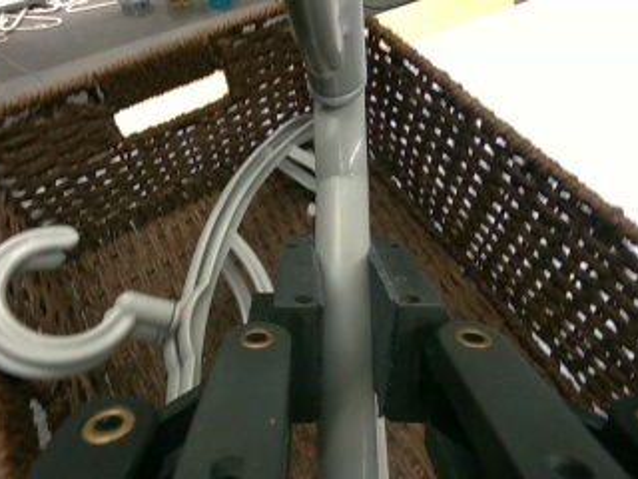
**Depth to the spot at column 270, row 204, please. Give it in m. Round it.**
About 0.34 m

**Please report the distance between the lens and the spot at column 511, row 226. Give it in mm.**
About 251 mm

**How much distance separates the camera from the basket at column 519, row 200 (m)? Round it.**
About 0.24 m

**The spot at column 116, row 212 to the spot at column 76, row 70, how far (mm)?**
About 1540 mm

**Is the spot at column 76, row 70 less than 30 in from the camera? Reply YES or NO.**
NO

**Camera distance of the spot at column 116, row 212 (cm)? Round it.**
About 32 cm

